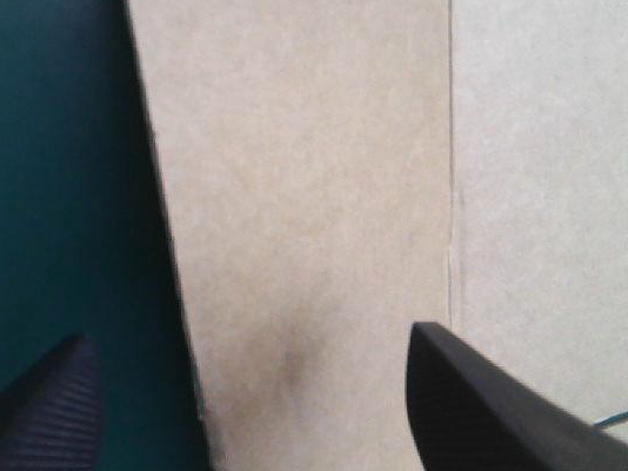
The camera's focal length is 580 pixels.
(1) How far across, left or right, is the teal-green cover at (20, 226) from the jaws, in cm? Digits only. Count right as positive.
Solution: -6
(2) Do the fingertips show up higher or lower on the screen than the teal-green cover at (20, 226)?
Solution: lower
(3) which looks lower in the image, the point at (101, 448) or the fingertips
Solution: the point at (101, 448)
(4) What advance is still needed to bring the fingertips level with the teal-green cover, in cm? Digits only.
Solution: 4
